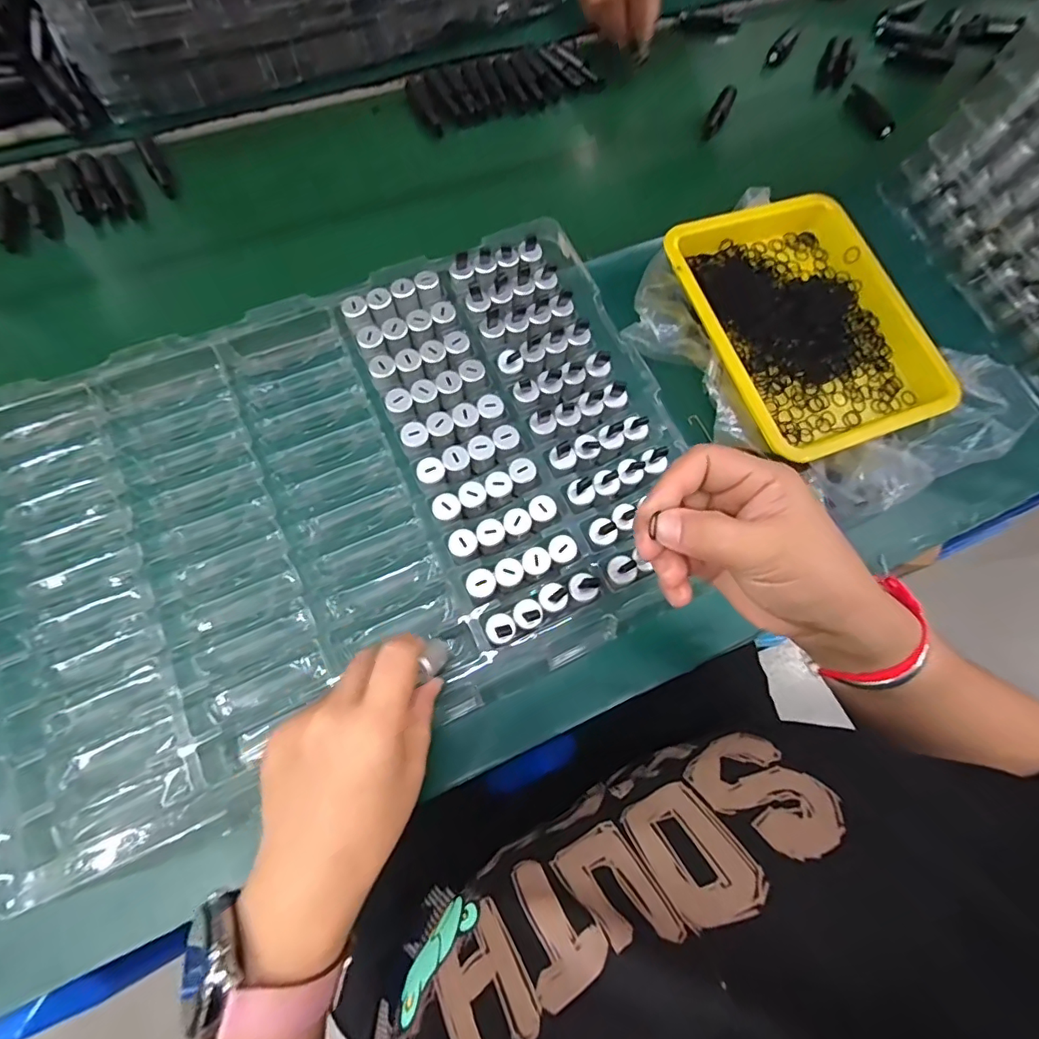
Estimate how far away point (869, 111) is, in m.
0.55
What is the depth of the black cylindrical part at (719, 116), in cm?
54.6
